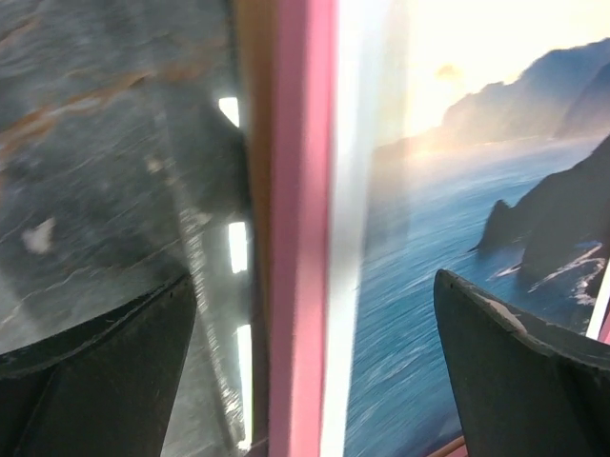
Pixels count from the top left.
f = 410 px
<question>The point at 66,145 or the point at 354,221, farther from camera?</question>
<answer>point at 354,221</answer>
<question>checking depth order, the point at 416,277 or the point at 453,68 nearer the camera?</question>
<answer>point at 453,68</answer>
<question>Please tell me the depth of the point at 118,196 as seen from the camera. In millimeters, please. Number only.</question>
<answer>128</answer>
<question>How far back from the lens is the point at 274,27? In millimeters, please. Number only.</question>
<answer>127</answer>
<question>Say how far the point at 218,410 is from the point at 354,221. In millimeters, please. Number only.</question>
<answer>107</answer>
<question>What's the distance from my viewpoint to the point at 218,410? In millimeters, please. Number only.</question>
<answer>190</answer>
